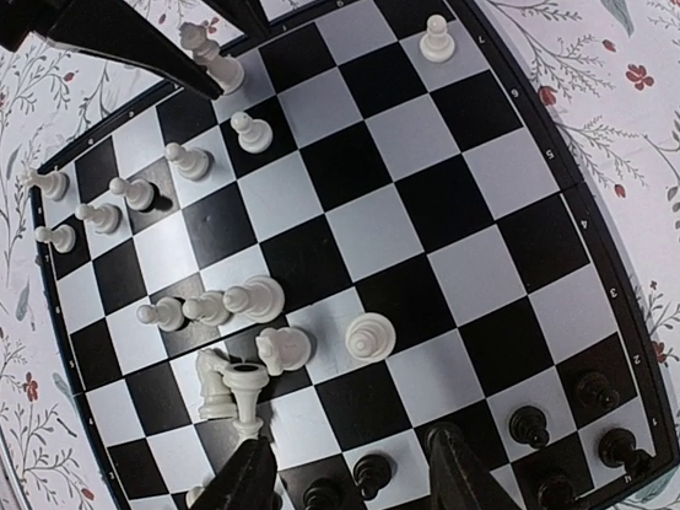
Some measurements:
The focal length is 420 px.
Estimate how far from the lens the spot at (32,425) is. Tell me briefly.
Its depth is about 21.6 cm.

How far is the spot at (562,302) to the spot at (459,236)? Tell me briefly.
It comes to 5.1 cm.

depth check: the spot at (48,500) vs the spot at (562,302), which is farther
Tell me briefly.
The spot at (48,500) is the more distant one.

